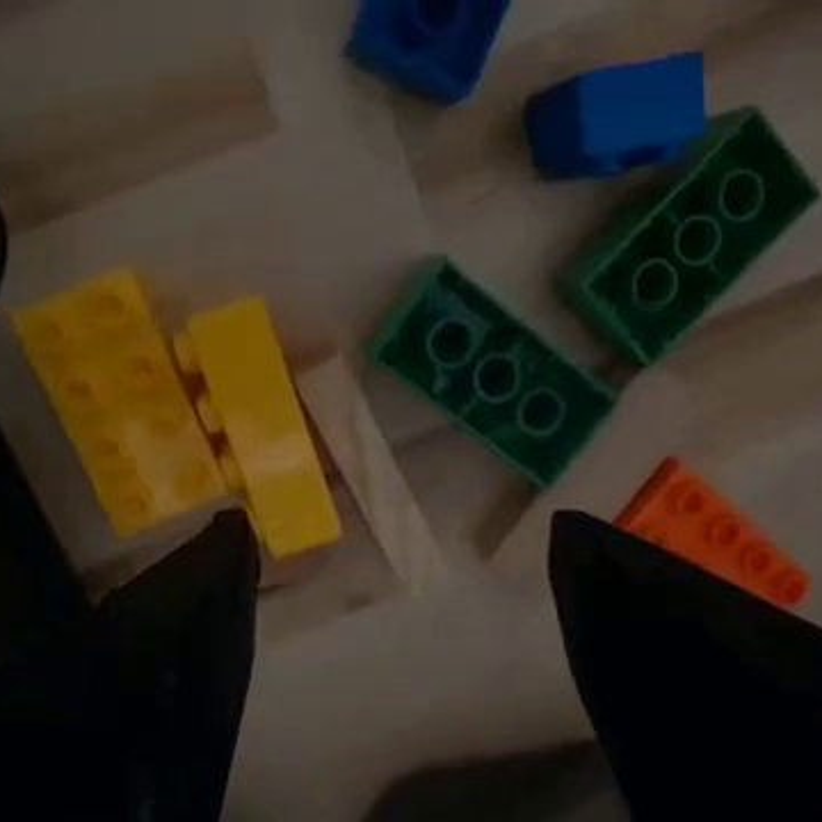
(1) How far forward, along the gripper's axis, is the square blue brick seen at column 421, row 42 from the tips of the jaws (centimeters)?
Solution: 9.6 centimeters
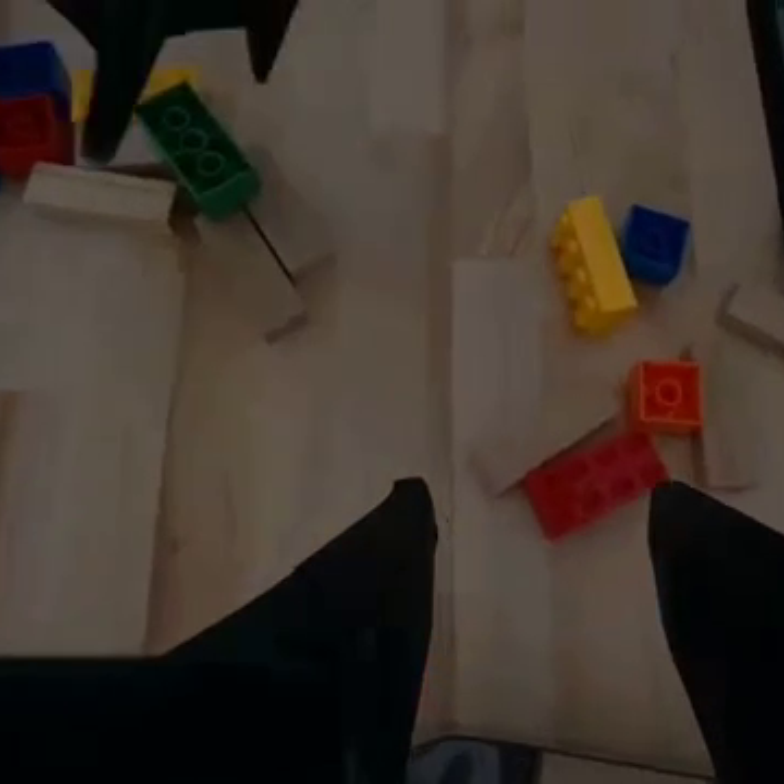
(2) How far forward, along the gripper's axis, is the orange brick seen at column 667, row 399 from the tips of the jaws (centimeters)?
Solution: 23.7 centimeters
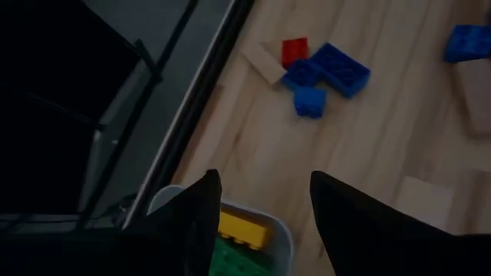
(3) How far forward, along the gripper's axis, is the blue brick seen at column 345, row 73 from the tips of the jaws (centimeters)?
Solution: 18.8 centimeters
